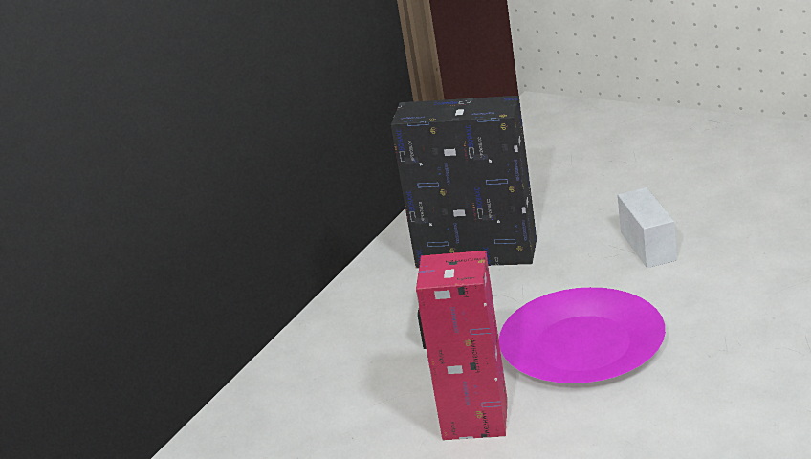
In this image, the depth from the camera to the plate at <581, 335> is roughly 5.9 ft.
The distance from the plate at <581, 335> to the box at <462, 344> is 0.8 ft.
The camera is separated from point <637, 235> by 6.3 ft.
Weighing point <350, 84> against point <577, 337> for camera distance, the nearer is point <577, 337>.
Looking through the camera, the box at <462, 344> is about 5.2 ft away.
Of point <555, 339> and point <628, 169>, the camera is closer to point <555, 339>.
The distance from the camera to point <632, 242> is 6.4 ft.
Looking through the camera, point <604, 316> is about 6.0 ft away.
